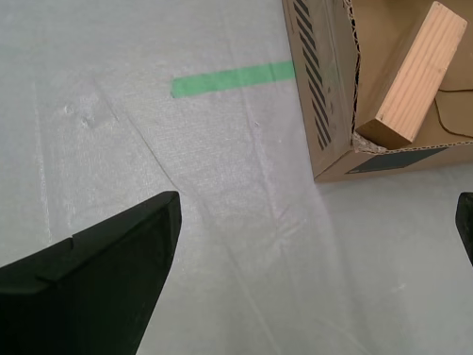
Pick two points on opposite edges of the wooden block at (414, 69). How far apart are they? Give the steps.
Physical size ≈ 12.8 cm
Opposite edges: (381, 144), (444, 6)
Size in the image = √((444 − 381)² + (144 − 6)²) = 152 px
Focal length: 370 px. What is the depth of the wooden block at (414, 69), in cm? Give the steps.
Depth = focal length × physical size / size in the image = 370 × 12.8 / 152 = 31.2 cm
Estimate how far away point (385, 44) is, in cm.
36.6
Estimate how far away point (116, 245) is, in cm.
7.3
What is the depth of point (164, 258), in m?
0.095
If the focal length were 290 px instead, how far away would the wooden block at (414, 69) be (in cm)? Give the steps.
Depth = focal length × physical size / size in the image = 290 × 12.8 / 152 = 24.4 cm
